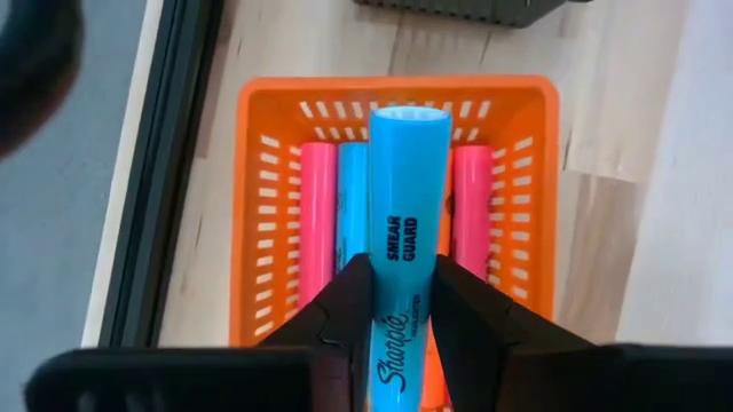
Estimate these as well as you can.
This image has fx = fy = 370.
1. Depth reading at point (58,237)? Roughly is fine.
1.16m
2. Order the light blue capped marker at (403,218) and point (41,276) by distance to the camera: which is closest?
the light blue capped marker at (403,218)
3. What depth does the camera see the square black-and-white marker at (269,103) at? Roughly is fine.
This image doesn't seem to have a square black-and-white marker in it.
